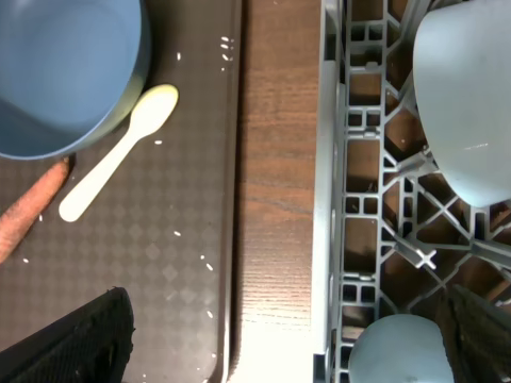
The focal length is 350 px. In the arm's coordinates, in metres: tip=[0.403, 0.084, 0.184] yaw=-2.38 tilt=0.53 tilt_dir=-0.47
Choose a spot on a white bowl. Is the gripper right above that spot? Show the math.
White bowl: at (500, 96)
Spot straight below the gripper: (312, 266)
Offset right in the picture ≈ 0.085 m
Offset up in the picture ≈ 0.081 m
Picture right, in the arm's axes = (cos(yaw), sin(yaw)) = (cos(-2.38), sin(-2.38)) = (-0.724, -0.690)
Picture up, in the arm's axes = (-sin(yaw), cos(yaw)) = (0.690, -0.724)
Move = offset right * picture right + offset up * picture up = 0.085 * (-0.724, -0.690) + 0.081 * (0.690, -0.724) = (-0.006, -0.117) m
New position = tip + move = (0.403, 0.084) + (-0.006, -0.117) = (0.397, -0.033) m
Length of the move = sqrt((-0.006)^2 + (-0.117)^2) = 0.117 m
Lined up (within 0.02 m)? 0.117 >= 0.02, so no
